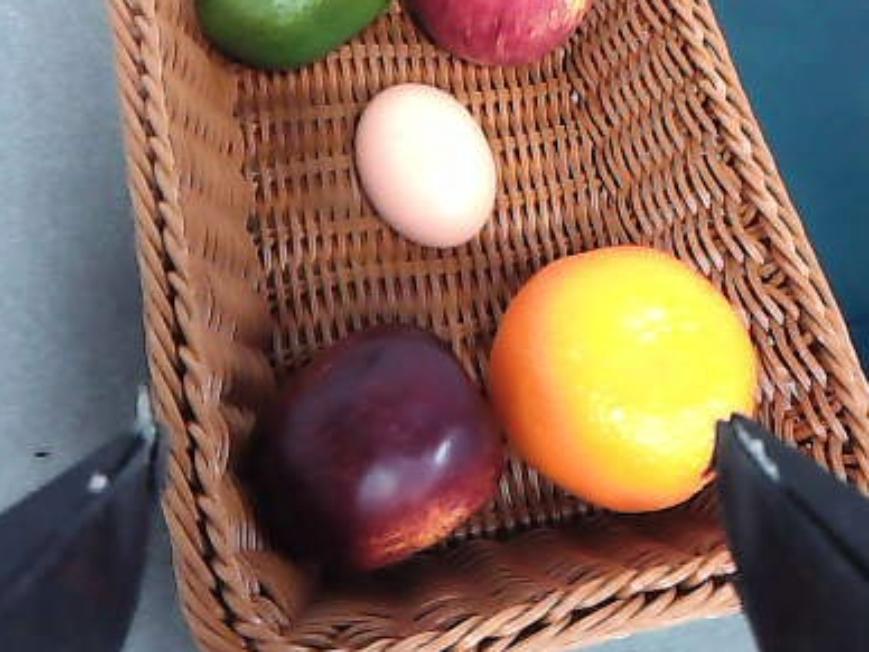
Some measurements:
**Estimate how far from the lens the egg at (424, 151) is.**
33cm

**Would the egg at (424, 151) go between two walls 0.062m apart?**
yes

